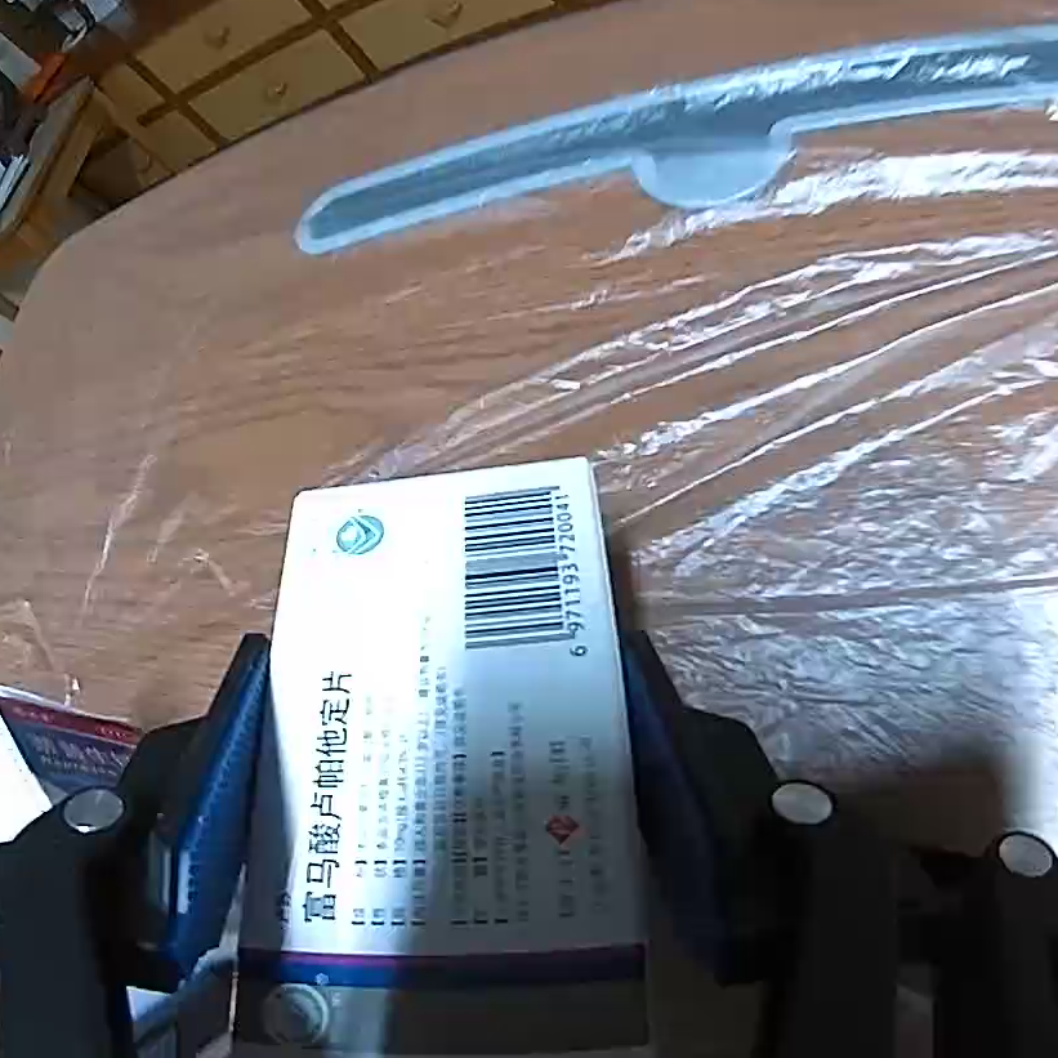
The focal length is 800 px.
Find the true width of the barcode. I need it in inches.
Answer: 0.6 inches.
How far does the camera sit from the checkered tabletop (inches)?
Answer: Checkered tabletop not visible.
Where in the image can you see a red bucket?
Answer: Red bucket not found.
